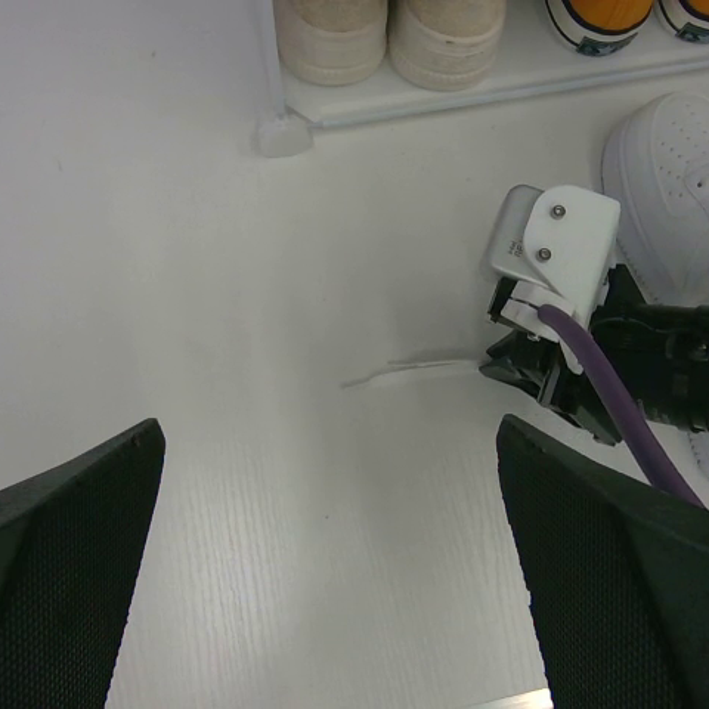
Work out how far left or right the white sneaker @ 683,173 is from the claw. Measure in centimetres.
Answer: Right 22 cm
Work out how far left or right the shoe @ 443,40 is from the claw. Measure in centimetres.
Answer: Right 8 cm
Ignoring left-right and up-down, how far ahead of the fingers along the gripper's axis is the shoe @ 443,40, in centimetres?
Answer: ~33 cm
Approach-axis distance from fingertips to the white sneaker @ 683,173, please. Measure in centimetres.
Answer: ~24 cm
